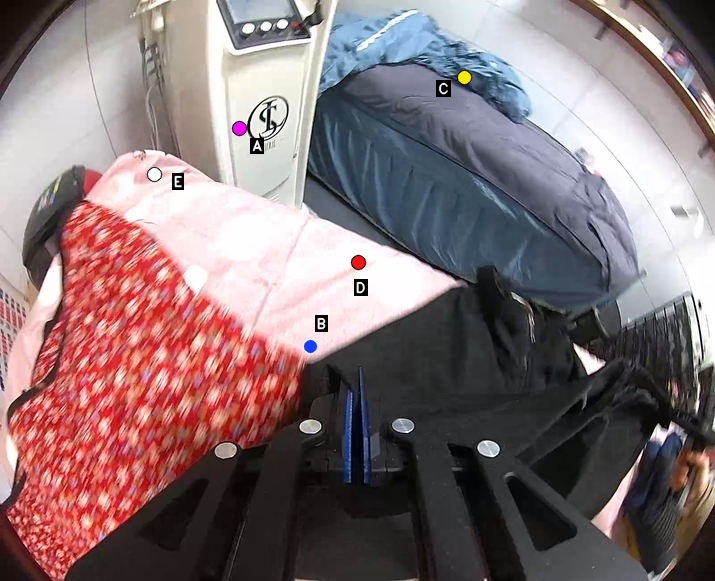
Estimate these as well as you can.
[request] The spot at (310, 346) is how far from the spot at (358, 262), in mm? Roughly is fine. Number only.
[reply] 117
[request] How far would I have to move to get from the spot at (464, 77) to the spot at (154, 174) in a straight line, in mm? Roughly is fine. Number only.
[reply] 1199
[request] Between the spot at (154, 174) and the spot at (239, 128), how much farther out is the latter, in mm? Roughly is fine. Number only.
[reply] 216
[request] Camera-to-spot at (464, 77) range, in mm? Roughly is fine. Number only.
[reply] 827
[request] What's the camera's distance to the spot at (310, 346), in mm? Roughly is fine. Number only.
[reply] 275
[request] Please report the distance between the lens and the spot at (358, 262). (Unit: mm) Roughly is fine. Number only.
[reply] 331
